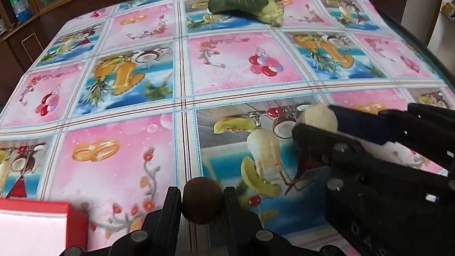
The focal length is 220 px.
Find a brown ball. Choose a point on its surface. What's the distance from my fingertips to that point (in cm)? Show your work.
Where the fingertips would meet: pixel (201, 193), depth ~ 13.1 cm
Brown ball: pixel (203, 193), depth ~ 11.1 cm
Ahead = object depth - fingertip depth = 11.1 - 13.1 = -2.0 cm
Right of the fingertips ~ 0.1 cm
Down from the fingertips ~ -0.5 cm
Distance = sqrt(ahead**2 + right**2 + down**2) = sqrt((-2.0)**2 + 0.1**2 + (-0.5)**2) = 2.1 cm
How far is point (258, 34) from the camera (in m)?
0.299
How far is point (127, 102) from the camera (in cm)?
23.1
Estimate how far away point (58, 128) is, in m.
0.222
